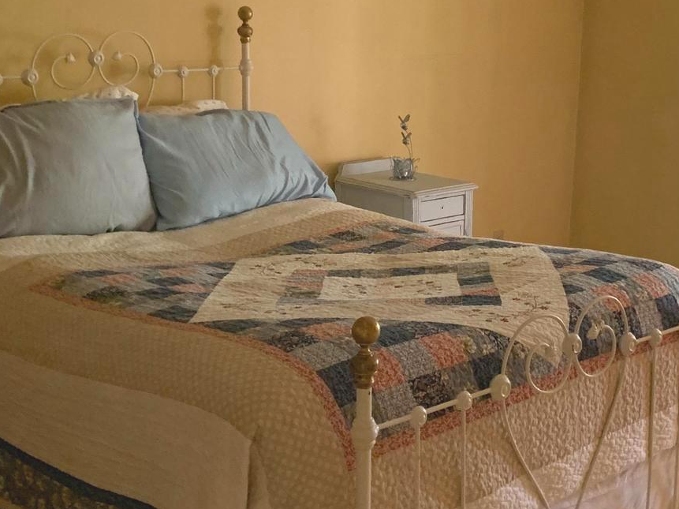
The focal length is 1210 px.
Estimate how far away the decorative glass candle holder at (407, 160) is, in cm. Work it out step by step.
Endpoints: (403, 114), (403, 180)
Physical size ≈ 26.6 cm
Apparent size = 180 - 114 = 66 px
Distance from the camera = focal length × physical size / apparent size = 1210 × 26.6 / 66 = 487.7 cm
